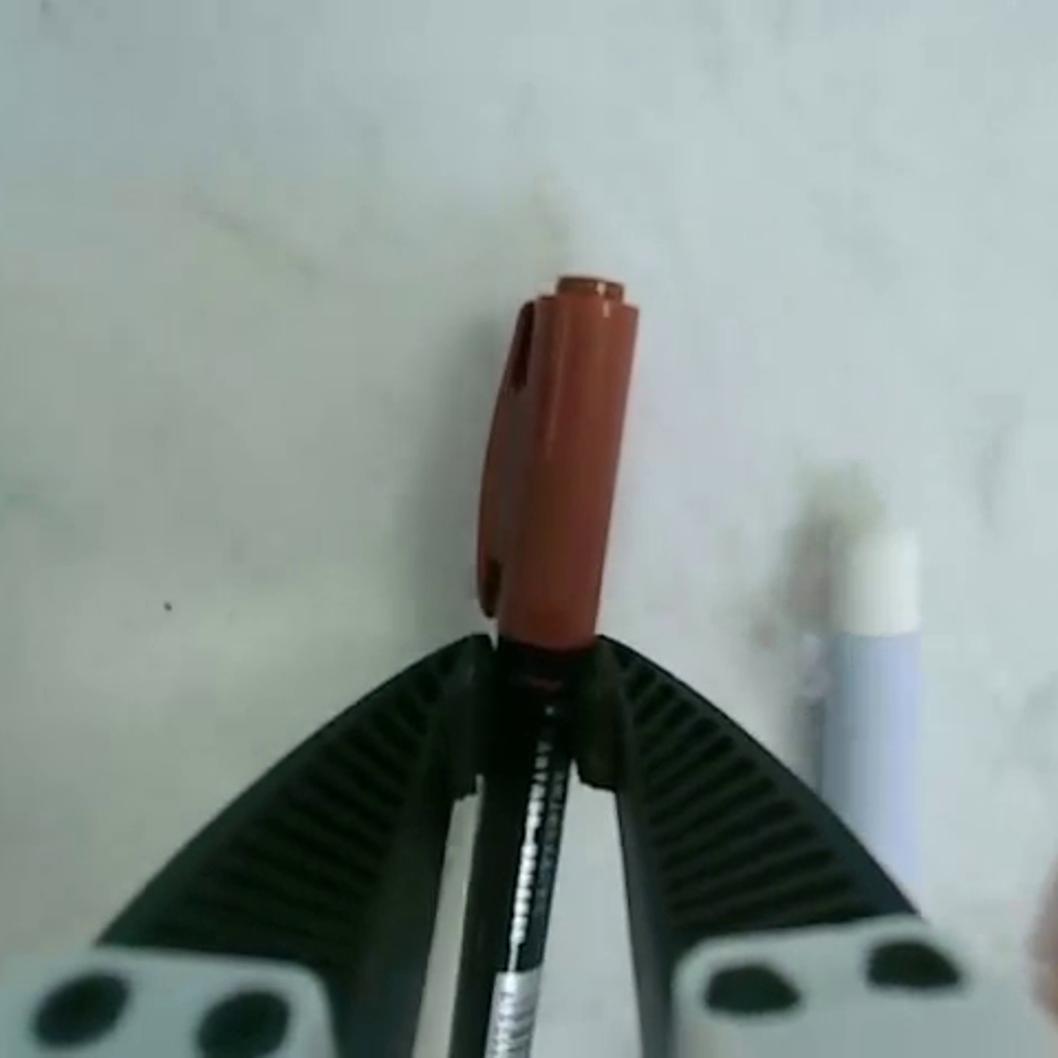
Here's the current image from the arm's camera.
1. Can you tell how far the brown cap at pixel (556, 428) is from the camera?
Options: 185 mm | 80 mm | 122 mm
122 mm
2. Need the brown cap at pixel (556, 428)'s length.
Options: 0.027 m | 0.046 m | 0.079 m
0.046 m
